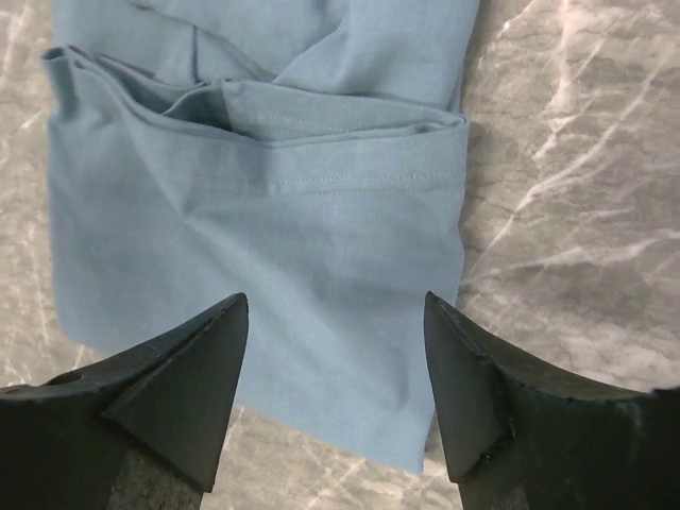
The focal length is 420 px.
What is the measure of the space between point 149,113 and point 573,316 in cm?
20.9

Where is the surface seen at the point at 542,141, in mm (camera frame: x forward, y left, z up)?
(179, -83, 48)

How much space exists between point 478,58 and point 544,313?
0.119 meters

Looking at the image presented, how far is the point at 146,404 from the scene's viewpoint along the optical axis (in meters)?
0.076

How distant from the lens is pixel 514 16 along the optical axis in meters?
0.171

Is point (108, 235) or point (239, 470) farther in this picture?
point (239, 470)

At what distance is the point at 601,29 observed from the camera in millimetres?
162

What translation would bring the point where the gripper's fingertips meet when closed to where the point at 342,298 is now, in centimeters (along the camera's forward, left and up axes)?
(5.3, -0.2, -0.3)

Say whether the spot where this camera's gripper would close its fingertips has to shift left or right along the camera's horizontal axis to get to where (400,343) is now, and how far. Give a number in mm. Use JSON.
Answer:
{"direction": "right", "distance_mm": 30}

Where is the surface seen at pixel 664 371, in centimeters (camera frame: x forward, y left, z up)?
(18.5, -14.1, -5.3)

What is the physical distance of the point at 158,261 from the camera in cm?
23.7

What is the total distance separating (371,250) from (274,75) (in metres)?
0.095

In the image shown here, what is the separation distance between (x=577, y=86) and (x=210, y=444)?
0.186m

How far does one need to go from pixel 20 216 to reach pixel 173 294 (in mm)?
161

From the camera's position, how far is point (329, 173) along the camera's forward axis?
0.191 meters

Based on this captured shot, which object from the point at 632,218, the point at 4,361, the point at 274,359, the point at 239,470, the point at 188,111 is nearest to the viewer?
the point at 632,218

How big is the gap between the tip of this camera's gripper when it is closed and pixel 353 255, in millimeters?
51

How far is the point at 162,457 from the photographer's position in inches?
3.25

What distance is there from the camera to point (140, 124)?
176 mm

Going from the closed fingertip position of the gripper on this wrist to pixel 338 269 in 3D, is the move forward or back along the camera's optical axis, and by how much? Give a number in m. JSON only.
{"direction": "forward", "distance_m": 0.051}

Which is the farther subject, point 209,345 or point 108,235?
point 108,235

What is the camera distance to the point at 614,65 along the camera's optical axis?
0.537 ft

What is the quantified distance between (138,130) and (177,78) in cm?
5.4

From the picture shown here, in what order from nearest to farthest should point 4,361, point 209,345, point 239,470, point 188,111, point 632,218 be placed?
1. point 209,345
2. point 632,218
3. point 188,111
4. point 239,470
5. point 4,361

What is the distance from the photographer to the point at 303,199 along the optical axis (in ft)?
0.655

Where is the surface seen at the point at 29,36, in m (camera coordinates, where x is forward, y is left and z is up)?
(0.258, 0.199, 0.135)
